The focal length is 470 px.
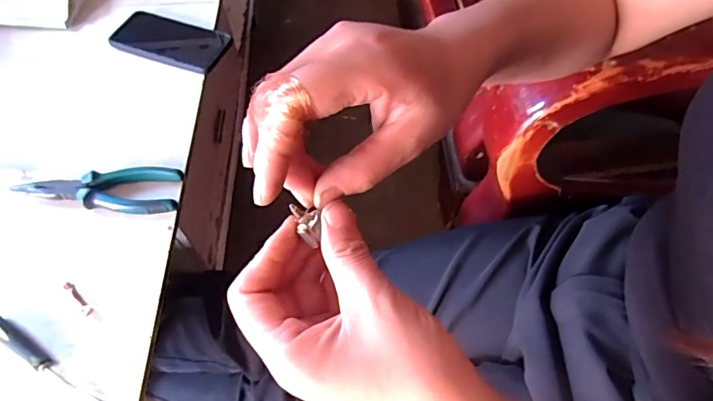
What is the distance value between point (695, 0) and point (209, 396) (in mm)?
638

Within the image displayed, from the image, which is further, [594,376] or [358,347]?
[594,376]

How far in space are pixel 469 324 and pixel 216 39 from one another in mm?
493

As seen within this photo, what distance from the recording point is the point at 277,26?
133.5 cm

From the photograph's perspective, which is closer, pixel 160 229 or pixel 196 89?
pixel 160 229

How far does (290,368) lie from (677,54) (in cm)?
46.3

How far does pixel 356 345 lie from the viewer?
20.0cm

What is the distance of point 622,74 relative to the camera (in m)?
0.46

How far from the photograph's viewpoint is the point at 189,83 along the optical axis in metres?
0.63

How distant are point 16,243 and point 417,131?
18.41 inches

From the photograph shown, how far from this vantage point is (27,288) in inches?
18.54

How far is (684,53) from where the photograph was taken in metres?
0.45

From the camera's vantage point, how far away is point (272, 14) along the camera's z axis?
136.5 centimetres

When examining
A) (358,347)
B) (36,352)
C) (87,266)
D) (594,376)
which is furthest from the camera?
(87,266)

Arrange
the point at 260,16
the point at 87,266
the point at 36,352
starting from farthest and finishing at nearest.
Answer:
the point at 260,16 → the point at 87,266 → the point at 36,352

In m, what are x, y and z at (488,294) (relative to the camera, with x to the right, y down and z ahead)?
(0.140, 0.099, 0.490)

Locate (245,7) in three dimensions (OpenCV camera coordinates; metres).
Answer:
(-0.269, -0.468, 1.194)

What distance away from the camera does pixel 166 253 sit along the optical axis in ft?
1.62

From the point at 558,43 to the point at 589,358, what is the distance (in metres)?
0.24

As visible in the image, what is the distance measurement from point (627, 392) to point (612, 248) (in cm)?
13.4

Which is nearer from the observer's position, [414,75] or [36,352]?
[414,75]

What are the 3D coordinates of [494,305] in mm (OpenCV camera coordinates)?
(145, 111, 486)

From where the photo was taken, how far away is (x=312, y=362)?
0.20 m
